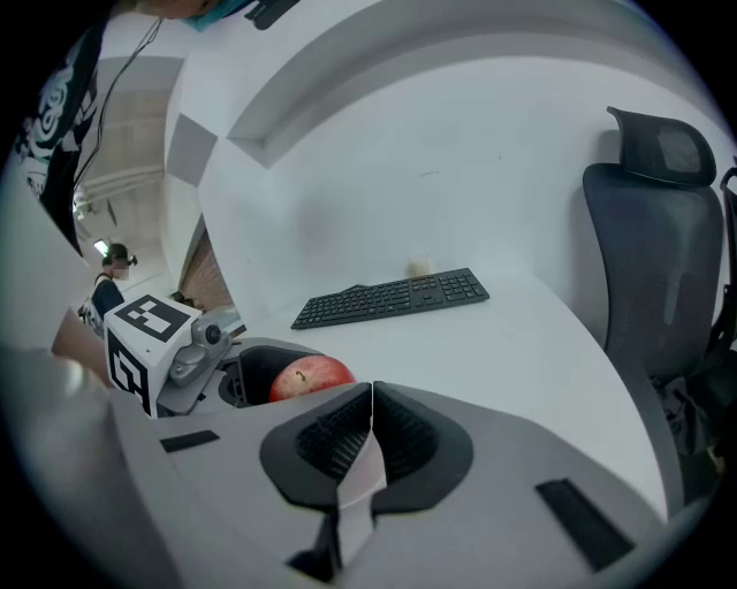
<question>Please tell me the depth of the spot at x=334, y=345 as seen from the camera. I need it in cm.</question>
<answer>32 cm.</answer>
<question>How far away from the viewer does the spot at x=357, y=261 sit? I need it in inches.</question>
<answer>23 in.</answer>
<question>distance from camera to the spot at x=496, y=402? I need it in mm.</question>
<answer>141 mm.</answer>
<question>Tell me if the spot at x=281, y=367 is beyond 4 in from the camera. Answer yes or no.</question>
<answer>Yes.</answer>
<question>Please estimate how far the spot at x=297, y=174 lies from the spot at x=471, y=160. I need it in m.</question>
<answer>0.58 m.</answer>
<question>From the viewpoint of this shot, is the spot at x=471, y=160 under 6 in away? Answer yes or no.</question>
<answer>No.</answer>
